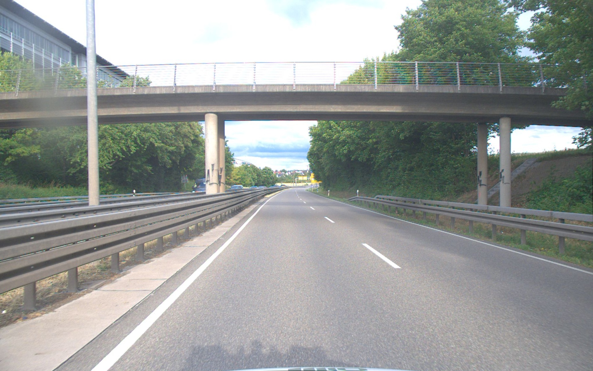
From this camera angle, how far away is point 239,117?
26.4 m

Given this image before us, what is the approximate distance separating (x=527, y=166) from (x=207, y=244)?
21.7 m

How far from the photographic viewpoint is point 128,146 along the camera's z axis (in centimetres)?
5020

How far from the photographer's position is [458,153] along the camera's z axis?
33.1 meters

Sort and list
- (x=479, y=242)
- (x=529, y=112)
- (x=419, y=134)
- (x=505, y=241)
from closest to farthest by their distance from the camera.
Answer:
(x=479, y=242) < (x=505, y=241) < (x=529, y=112) < (x=419, y=134)

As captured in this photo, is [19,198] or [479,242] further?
[19,198]

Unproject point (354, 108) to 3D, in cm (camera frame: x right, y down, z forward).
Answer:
(247, -328, 2333)

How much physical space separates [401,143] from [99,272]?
35.8m

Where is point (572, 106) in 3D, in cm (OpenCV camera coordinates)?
(1003, -269, 1847)

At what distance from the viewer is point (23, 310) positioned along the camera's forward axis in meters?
6.03

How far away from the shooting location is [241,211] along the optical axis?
28.7m

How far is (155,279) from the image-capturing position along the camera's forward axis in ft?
26.6

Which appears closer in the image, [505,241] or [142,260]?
[142,260]

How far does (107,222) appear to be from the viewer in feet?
25.6

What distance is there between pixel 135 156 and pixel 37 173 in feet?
30.5

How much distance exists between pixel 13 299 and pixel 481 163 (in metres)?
28.9

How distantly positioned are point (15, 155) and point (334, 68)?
32.9 m

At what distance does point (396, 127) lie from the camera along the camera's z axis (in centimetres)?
3820

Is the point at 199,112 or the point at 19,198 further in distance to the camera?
the point at 19,198

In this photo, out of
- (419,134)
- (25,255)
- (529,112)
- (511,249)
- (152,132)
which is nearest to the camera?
(25,255)

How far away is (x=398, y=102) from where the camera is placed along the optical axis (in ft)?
75.4

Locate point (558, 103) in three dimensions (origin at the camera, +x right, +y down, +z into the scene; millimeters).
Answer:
(9876, -2902, 19161)

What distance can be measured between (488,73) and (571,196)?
1571 cm
